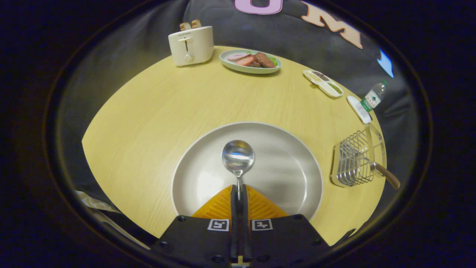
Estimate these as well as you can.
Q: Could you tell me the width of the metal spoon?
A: Approx. 0.051 meters.
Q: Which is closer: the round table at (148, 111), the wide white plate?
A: The wide white plate.
